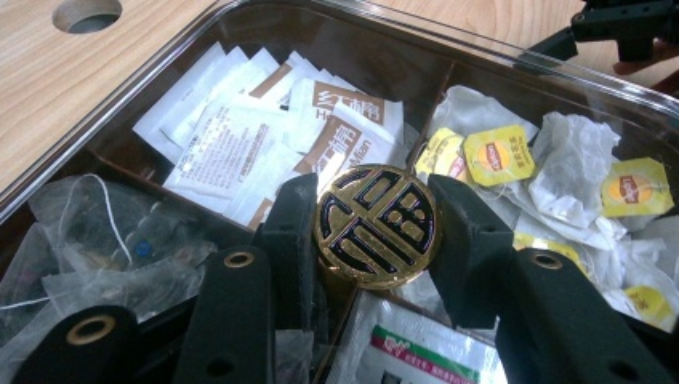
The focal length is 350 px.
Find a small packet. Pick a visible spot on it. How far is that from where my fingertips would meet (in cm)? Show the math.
Where the fingertips would meet: at (369, 215), depth: about 11.4 cm
Small packet: at (500, 164), depth: about 17.0 cm
Forward = object depth - fingertip depth = 17.0 - 11.4 = 5.6 cm
Right of the fingertips: about 6.9 cm
Down from the fingertips: about -2.1 cm
Total distance = sqrt(forward^2 + right^2 + down^2) = sqrt(5.6^2 + 6.9^2 + (-2.1)^2) = 9.1 cm
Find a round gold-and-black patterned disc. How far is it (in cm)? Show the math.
Position in the image: (375, 231)
Opposite edges: (377, 165), (377, 288)
Span in the image = 288 - 165 = 123 px
True span: about 3.3 cm
Distance from the camera = focal length * true span / span in the image = 350 * 3.3 / 123 = 9.4 cm
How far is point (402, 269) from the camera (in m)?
0.084
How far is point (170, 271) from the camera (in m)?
0.133
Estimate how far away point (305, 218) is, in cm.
8.2
